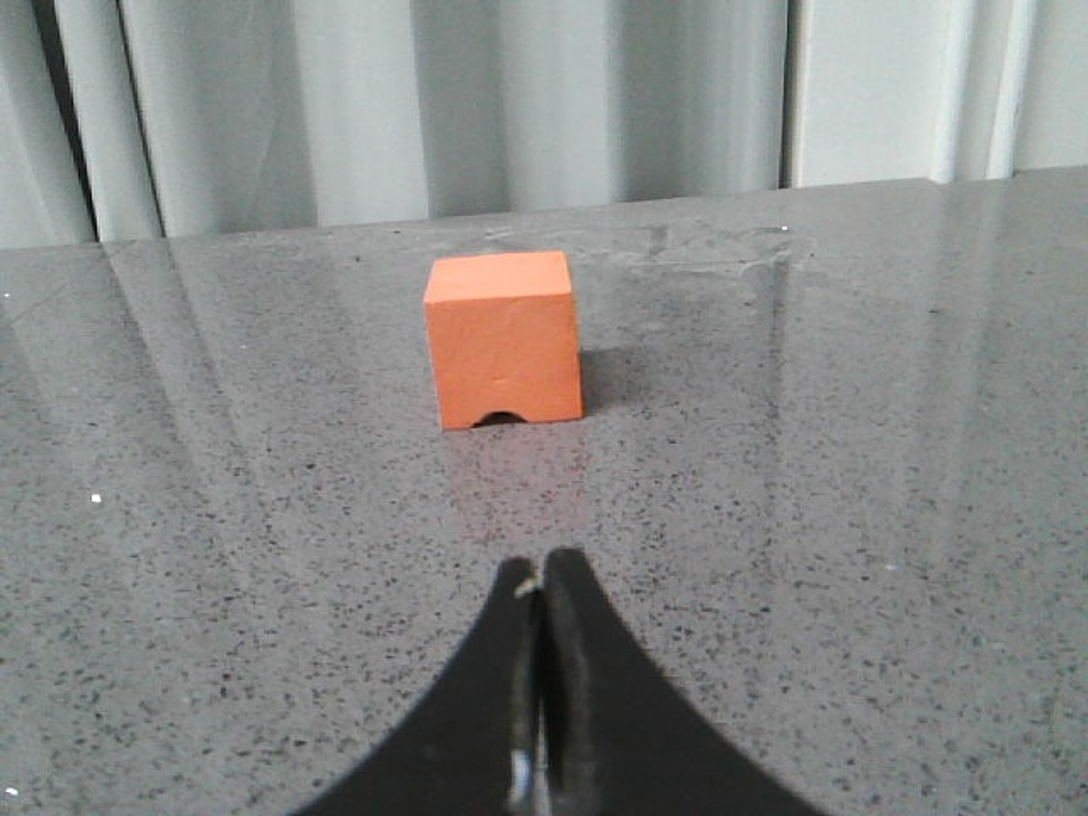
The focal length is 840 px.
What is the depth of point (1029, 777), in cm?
19.4
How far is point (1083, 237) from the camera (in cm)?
54.9
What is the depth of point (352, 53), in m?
0.672
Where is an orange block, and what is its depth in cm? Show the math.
Position in the image: (502, 339)
Edges: (428, 345), (577, 333)
Size in pixels = √((577 − 428)² + (345 − 333)²) = 149 px
Physical size ≈ 6.2 cm
Depth = focal length × physical size / size in pixels = 840 × 6.2 / 149 = 35.0 cm
